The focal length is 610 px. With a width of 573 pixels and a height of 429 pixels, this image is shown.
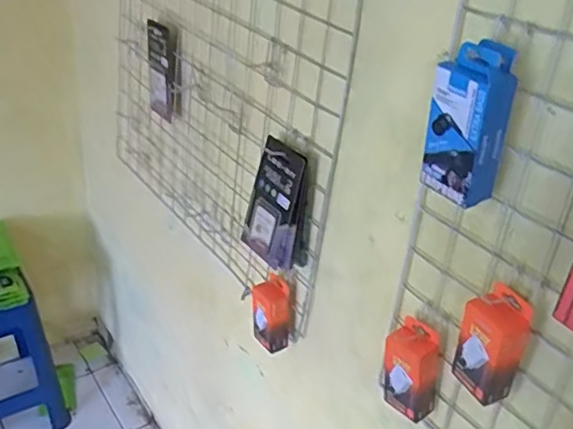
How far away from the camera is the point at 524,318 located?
0.628 meters

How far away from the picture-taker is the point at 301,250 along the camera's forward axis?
3.050 ft

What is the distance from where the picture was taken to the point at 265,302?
3.278ft

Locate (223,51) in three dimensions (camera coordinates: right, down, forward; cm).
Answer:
(-10.4, -26.7, 100.5)

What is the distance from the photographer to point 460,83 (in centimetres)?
57.1

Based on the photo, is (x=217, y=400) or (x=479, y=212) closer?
(x=479, y=212)

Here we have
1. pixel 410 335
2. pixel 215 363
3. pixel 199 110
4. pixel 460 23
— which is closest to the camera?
pixel 460 23

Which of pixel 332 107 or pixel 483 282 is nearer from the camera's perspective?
pixel 483 282

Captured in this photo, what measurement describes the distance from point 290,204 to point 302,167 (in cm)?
6.1

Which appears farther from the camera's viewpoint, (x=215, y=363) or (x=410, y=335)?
(x=215, y=363)

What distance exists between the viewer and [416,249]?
0.750 m

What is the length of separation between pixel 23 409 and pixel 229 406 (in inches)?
25.42

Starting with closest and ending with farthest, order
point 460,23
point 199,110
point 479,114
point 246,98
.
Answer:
point 479,114 → point 460,23 → point 246,98 → point 199,110

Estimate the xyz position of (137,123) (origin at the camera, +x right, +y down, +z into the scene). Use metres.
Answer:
(-0.317, -0.194, 1.306)

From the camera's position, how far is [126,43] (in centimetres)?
119.6

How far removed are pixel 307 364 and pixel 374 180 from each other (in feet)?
1.279

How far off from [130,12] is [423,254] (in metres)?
0.799

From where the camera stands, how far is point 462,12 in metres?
0.619

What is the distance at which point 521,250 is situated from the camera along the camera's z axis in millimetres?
630

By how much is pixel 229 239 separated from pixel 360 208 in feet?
1.233

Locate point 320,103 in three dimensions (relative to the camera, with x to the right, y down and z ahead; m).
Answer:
(0.046, -0.150, 0.831)

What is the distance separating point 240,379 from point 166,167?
47.4 cm

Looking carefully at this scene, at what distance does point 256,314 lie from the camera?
1021 millimetres
